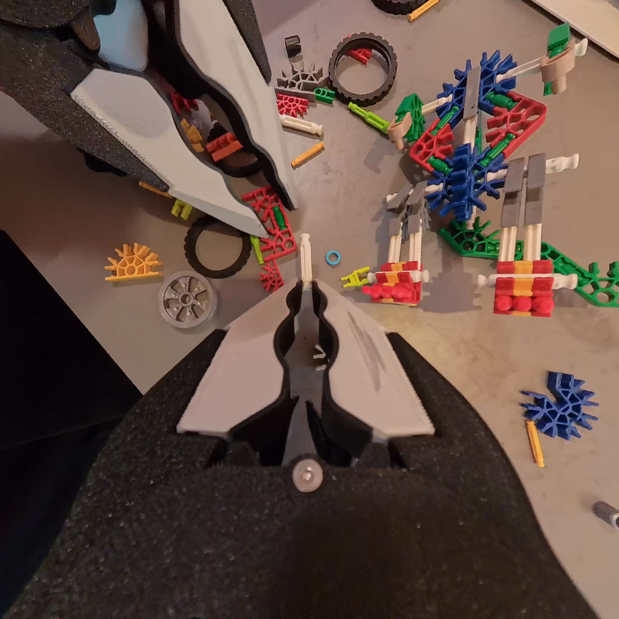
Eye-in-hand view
Q: depth check: the spot at (x=24, y=195) vs the spot at (x=535, y=436), which is farther
A: The spot at (x=24, y=195)
Q: What distance is the spot at (x=284, y=57) from the camera at, in millimetres?
A: 185 mm
Q: Work out how far the spot at (x=267, y=251) is from the camera's viewpoint. Give it in millimetres.
A: 176 mm
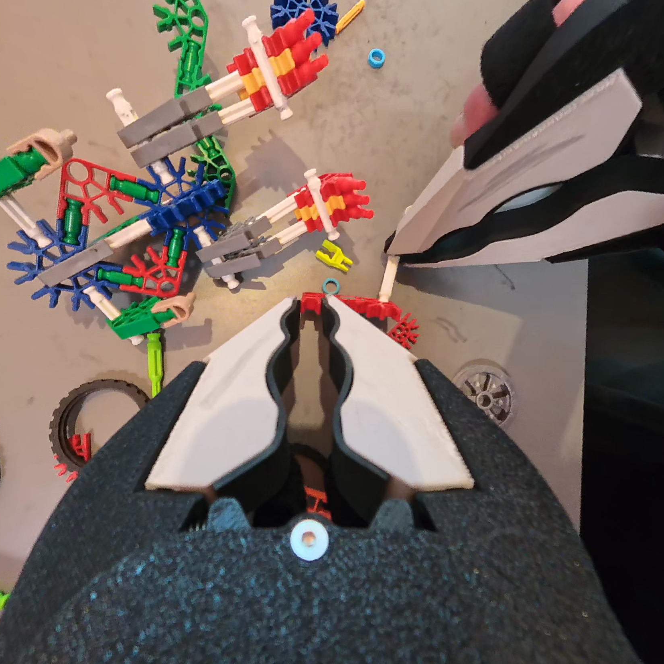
Q: depth check: the spot at (x=426, y=244) vs the spot at (x=386, y=344), which is farther
A: The spot at (x=426, y=244)
Q: What distance is the spot at (x=353, y=372) from the camera at, in millimetres?
A: 91 mm
Q: Work out how far the spot at (x=115, y=192) is from the camera's viewpoint. Give it in millimetres.
A: 124 mm
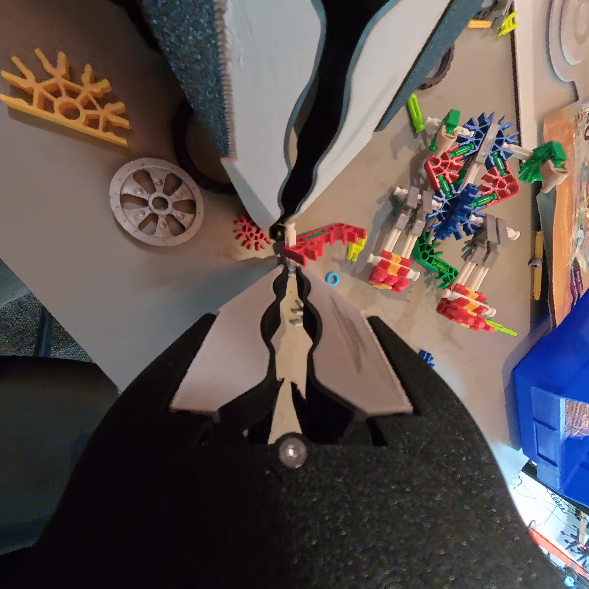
Q: depth check: the spot at (x=578, y=448) vs the spot at (x=505, y=206), which is farther
A: The spot at (x=578, y=448)
Q: What distance is the spot at (x=579, y=144) from the camera at, in millimetres?
A: 265 mm
Q: Work out how far the spot at (x=213, y=393) is from the camera's viewpoint. Give it in millimetres.
A: 67 mm
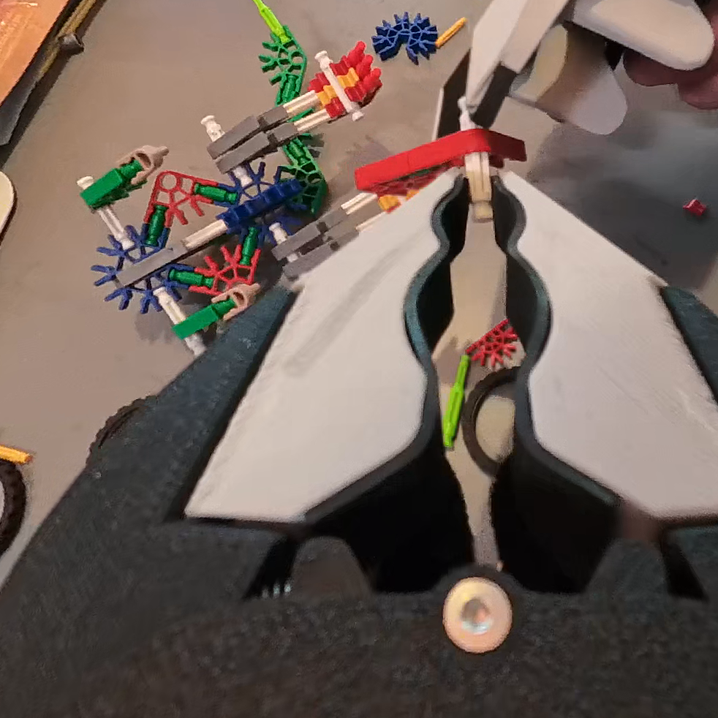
Q: What distance is the spot at (x=433, y=122) from the camera at, in millimetres?
A: 293 mm
Q: Work out how far the spot at (x=27, y=683) is from the camera's viewpoint. Give it in millimetres.
A: 65 mm
